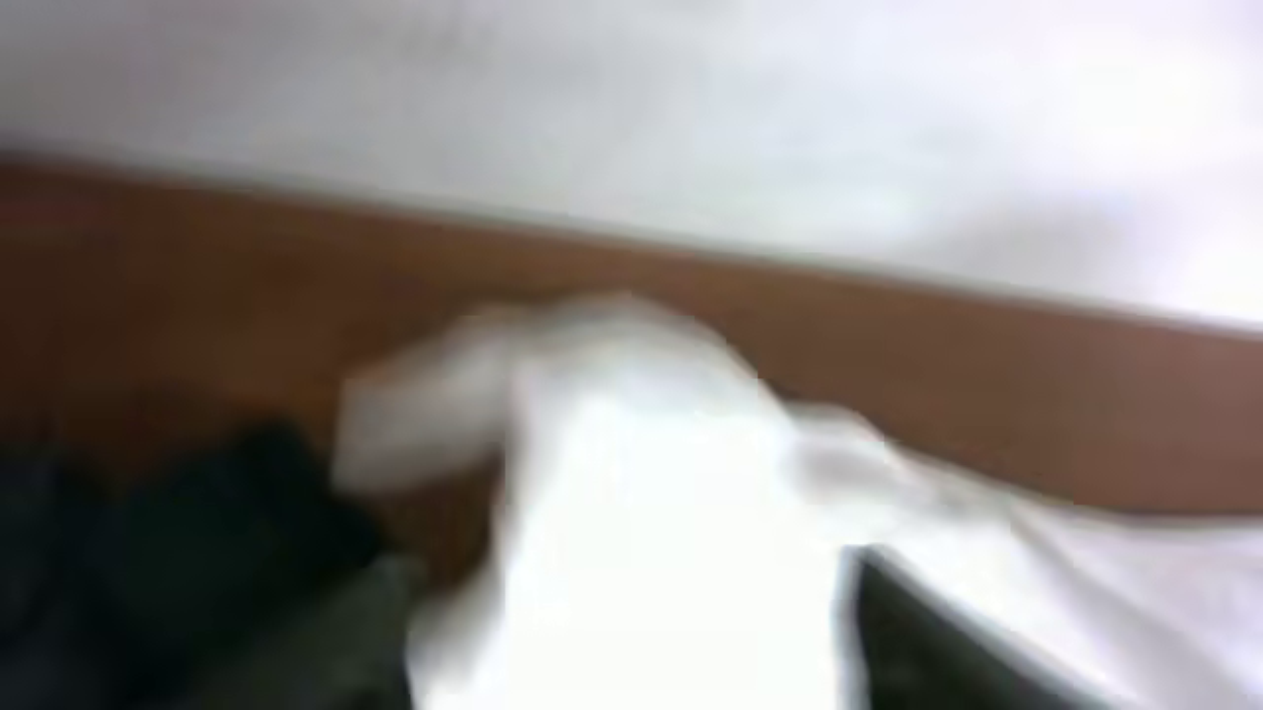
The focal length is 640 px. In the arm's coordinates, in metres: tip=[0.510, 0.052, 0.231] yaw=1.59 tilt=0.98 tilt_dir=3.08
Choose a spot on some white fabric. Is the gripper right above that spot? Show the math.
White fabric: at (699, 496)
Going straight down, the gripper lands at: (572, 672)
Gap right in the picture ≈ 0.065 m
Gap up in the picture ≈ 0.088 m
Picture right, in the arm's axes = (cos(yaw), sin(yaw)) = (cos(1.59), sin(1.59)) = (-0.019, 1.000)
Picture up, in the arm's axes = (-sin(yaw), cos(yaw)) = (-1.000, -0.019)
Move = gap right * picture right + gap up * picture up = 0.065 * (-0.019, 1.000) + 0.088 * (-1.000, -0.019) = (-0.089, 0.063) m
New position = tip + move = (0.510, 0.052) + (-0.089, 0.063) = (0.421, 0.115) m
Length of the move = sqrt((-0.089)^2 + 0.063^2) = 0.109 m
Lined up (within 0.02 m)? 0.109 >= 0.02, so no
